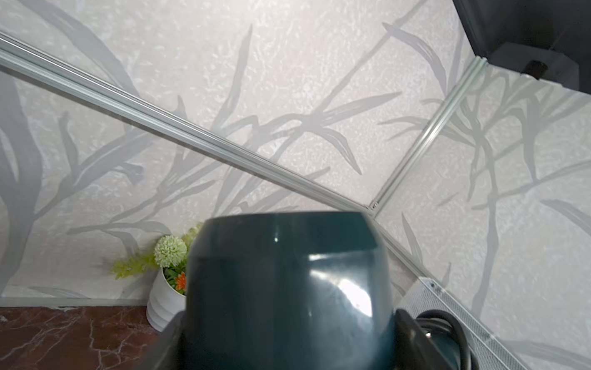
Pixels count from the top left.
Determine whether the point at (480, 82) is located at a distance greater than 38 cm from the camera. yes
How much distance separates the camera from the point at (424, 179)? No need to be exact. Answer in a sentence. The z-distance from the camera to the point at (424, 179) is 88 cm.
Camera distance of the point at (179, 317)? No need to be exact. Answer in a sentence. Relative to the camera, the point at (179, 317) sits at a depth of 9 cm.
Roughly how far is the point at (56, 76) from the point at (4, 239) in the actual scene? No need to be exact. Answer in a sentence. The real-world distance between the point at (56, 76) and the point at (4, 239) is approximately 29 cm.
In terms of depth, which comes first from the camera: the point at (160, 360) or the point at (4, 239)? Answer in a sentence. Measured from the camera, the closer of the point at (160, 360) and the point at (4, 239) is the point at (160, 360).
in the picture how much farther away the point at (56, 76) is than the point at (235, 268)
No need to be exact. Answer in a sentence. How much farther the point at (56, 76) is than the point at (235, 268) from the camera: 29 cm.
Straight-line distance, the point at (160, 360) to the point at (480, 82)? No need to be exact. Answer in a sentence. The distance from the point at (160, 360) to the point at (480, 82) is 103 cm.
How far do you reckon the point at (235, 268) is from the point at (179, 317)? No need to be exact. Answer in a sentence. A straight line from the point at (235, 268) to the point at (179, 317) would be 3 cm long.
